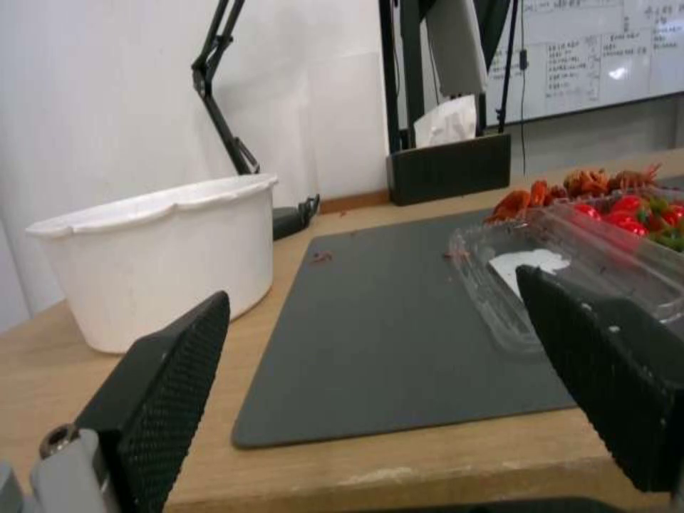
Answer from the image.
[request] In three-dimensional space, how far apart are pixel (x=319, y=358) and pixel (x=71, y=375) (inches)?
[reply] 8.7
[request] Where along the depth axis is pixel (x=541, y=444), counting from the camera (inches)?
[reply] 6.0
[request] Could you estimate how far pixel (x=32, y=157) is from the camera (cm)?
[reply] 78.9
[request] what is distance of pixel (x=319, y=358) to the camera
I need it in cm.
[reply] 24.6
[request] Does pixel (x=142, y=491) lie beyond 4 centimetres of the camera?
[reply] yes
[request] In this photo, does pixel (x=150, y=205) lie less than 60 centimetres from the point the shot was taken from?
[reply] yes
